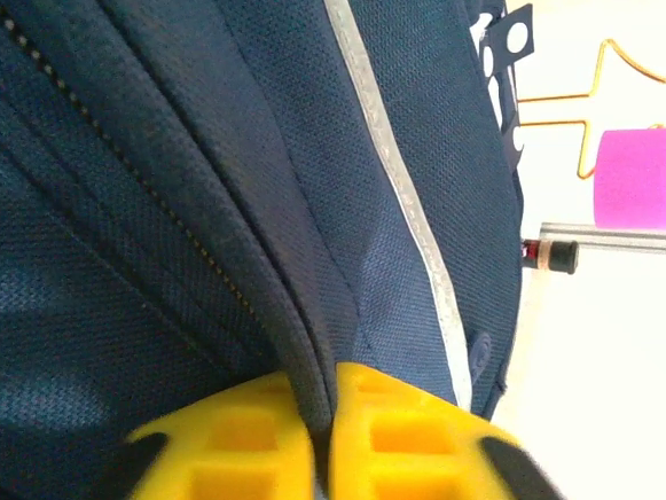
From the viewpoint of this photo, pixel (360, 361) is 108 mm away.
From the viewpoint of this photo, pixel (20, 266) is 60 mm away.
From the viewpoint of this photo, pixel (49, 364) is 65 mm away.
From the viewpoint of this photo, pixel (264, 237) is 66 mm away.
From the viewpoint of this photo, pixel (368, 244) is 106 mm away.
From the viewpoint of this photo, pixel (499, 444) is 63 mm away.
